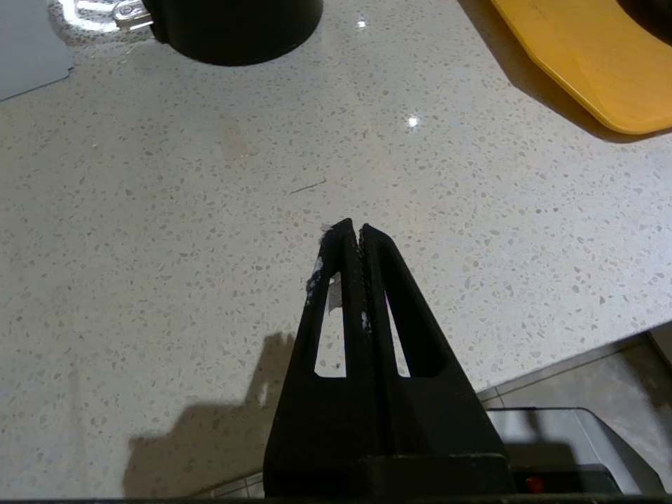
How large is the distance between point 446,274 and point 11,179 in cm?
29.0

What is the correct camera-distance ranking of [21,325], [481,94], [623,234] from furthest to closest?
[481,94]
[623,234]
[21,325]

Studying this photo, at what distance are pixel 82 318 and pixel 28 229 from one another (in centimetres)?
7.6

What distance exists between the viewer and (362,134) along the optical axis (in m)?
0.316

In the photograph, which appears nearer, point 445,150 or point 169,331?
point 169,331

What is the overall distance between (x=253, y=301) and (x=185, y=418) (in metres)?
0.072

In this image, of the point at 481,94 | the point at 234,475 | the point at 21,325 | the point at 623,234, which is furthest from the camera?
the point at 481,94

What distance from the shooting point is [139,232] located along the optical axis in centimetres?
27.9

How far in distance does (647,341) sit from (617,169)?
3.356 feet

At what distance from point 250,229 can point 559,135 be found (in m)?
0.221

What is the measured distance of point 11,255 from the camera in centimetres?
26.9

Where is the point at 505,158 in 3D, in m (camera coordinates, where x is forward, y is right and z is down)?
(0.311, 0.113, -0.063)

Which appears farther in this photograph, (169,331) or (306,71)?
(306,71)

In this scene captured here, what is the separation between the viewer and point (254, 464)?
0.735ft

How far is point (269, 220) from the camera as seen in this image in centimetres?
28.5

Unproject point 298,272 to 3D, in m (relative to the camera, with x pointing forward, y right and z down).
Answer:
(0.270, -0.022, 0.012)

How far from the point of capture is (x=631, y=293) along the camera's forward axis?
271mm

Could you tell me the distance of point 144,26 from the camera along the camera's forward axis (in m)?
0.358

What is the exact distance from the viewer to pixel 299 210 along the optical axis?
0.289m

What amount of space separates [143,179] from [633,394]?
3.900ft

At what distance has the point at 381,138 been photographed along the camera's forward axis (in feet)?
1.034

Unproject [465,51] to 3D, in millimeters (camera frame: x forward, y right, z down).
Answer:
(354, 99, -154)

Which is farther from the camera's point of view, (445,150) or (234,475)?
(445,150)
